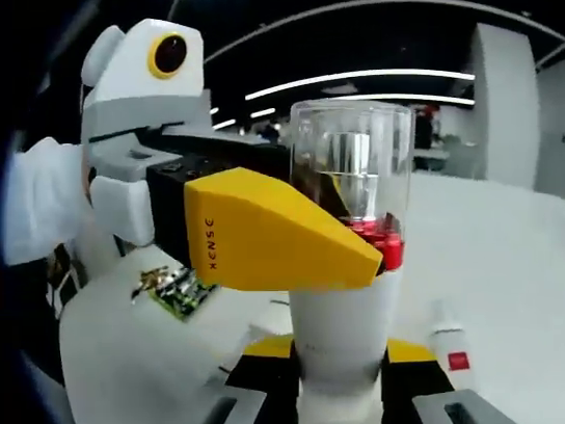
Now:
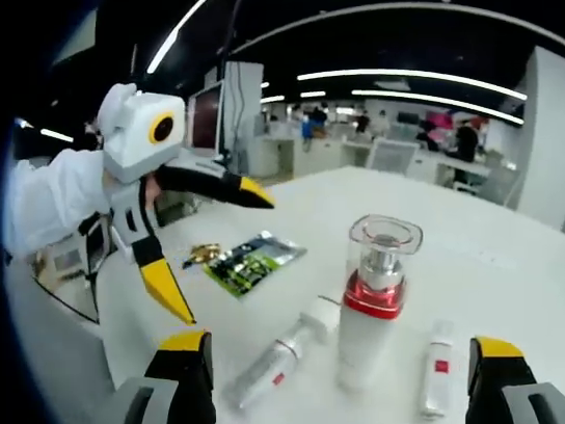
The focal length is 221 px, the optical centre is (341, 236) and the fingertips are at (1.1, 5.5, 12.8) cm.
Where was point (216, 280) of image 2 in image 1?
[162, 304]
